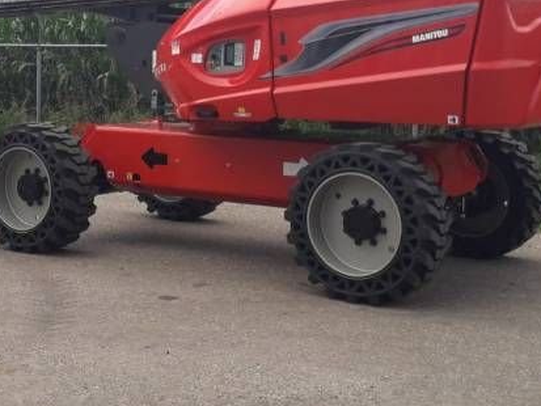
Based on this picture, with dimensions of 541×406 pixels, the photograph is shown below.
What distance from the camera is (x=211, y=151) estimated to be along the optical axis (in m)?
9.02

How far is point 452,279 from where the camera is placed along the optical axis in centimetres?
888

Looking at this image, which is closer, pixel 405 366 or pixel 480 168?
pixel 405 366

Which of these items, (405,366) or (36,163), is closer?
(405,366)

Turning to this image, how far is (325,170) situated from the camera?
7.97 meters

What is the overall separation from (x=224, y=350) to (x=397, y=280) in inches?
58.2

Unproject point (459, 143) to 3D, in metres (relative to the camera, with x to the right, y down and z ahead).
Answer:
(1.31, -0.42, 8.55)

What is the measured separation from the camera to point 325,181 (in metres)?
7.94

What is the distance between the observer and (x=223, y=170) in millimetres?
8985

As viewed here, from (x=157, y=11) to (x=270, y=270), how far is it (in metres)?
2.38

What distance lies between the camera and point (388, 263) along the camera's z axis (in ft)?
25.5

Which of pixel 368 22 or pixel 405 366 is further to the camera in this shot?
pixel 368 22

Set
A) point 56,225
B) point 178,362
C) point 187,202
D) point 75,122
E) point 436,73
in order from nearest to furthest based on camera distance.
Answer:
point 178,362 < point 436,73 < point 56,225 < point 187,202 < point 75,122

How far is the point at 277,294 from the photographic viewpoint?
8266 millimetres

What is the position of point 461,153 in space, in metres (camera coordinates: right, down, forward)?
(1.32, -0.35, 8.49)

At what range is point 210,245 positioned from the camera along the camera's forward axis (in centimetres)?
1011

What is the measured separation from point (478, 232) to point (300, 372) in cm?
366

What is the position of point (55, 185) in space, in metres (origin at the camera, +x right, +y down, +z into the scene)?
(-1.67, -0.13, 9.31)

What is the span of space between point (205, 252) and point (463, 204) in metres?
2.07

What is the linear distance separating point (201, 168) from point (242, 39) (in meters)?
1.12

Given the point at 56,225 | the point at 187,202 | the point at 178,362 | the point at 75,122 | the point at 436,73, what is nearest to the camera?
the point at 178,362

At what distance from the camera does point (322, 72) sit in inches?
319

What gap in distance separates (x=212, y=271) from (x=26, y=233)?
1580 mm
